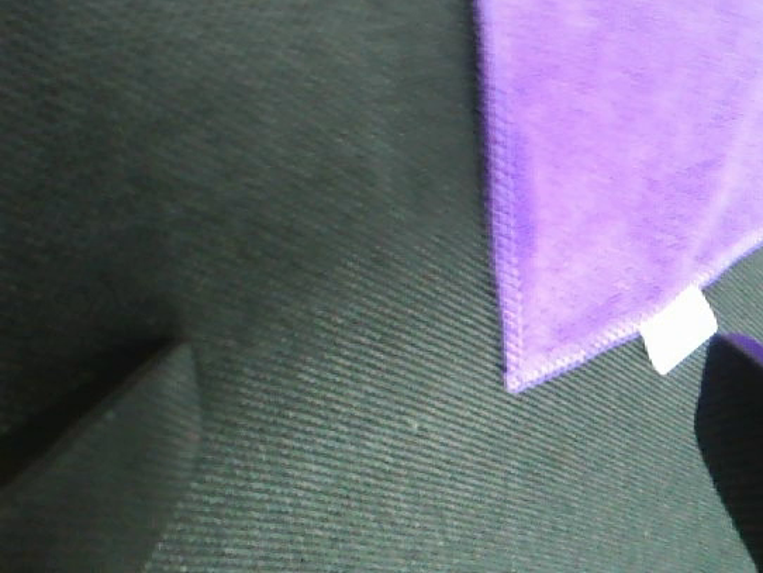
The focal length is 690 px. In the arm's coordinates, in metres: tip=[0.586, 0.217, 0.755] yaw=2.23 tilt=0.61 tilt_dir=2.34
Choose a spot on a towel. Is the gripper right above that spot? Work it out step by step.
Towel: pixel (676, 109)
Going straight down, the gripper lands at: (368, 325)
Offset right in the picture ≈ 0.094 m
Offset up in the picture ≈ 0.038 m
Picture right, in the arm's axes = (cos(yaw), sin(yaw)) = (cos(2.23), sin(2.23)) = (-0.612, 0.790)
Picture up, in the arm's axes = (-sin(yaw), cos(yaw)) = (-0.790, -0.612)
Move = offset right × picture right + offset up × picture up = 0.094 × (-0.612, 0.790) + 0.038 × (-0.790, -0.612) = (-0.088, 0.051) m
New position = tip + move = (0.586, 0.217) + (-0.088, 0.051) = (0.498, 0.268) m
Length of the move = √((-0.088)² + 0.051²) = 0.102 m
Lined up (within 0.02 m)? 0.102 ≥ 0.02, so no
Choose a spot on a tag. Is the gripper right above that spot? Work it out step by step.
Tag: pixel (676, 330)
Going straight down, the gripper lands at: (368, 325)
Offset right in the picture ≈ 0.097 m
Offset up in the picture ≈ -0.026 m
Picture right, in the arm's axes = (cos(yaw), sin(yaw)) = (cos(2.23), sin(2.23)) = (-0.612, 0.790)
Picture up, in the arm's axes = (-sin(yaw), cos(yaw)) = (-0.790, -0.612)
Move = offset right × picture right + offset up × picture up = 0.097 × (-0.612, 0.790) + (-0.026) × (-0.790, -0.612) = (-0.039, 0.093) m
New position = tip + move = (0.586, 0.217) + (-0.039, 0.093) = (0.547, 0.310) m
Length of the move = √((-0.039)² + 0.093²) = 0.101 m
Lined up (within 0.02 m)? 0.101 ≥ 0.02, so no
